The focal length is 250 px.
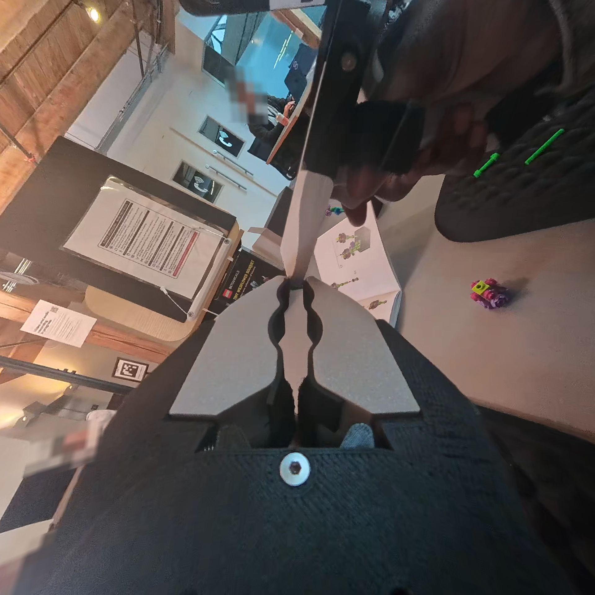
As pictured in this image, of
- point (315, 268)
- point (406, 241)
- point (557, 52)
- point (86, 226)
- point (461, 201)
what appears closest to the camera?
point (557, 52)

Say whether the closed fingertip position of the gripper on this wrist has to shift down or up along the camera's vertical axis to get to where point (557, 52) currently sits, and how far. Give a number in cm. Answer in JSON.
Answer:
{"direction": "up", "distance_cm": 9.3}

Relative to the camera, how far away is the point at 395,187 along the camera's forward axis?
13.7 centimetres

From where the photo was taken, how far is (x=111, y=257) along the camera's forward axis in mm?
555

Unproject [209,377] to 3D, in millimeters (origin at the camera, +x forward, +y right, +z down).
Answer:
(73, -26, 23)

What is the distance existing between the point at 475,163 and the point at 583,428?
14.1 cm

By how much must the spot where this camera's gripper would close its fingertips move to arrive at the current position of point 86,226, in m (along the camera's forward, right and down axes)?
(0.407, -0.464, -0.148)

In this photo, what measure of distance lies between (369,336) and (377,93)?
106mm

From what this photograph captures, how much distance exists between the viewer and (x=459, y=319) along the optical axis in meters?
0.194

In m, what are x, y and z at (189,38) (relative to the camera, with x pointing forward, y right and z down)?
(4.268, -1.846, -4.421)

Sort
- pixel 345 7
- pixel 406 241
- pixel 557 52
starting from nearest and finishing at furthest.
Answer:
1. pixel 345 7
2. pixel 557 52
3. pixel 406 241

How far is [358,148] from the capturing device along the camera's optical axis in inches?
4.11

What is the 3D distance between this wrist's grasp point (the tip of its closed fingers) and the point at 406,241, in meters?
0.200

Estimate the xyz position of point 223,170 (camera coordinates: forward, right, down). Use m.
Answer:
(4.903, -1.458, -2.492)

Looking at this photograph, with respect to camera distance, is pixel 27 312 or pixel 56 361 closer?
pixel 27 312

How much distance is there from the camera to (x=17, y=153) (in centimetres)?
308.1

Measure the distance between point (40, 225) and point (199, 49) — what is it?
5.831 meters

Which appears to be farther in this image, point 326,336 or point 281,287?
point 281,287

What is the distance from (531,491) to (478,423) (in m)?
0.096

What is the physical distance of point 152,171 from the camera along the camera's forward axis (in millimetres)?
4327

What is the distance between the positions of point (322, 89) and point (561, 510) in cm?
19.0

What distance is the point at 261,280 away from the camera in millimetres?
526

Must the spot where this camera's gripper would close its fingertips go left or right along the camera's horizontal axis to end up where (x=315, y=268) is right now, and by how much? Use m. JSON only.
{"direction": "right", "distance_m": 0.036}

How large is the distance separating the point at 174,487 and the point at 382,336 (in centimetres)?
7.0

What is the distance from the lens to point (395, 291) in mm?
262

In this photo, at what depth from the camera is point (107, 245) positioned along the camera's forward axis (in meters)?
0.555

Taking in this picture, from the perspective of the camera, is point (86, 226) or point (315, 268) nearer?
point (315, 268)
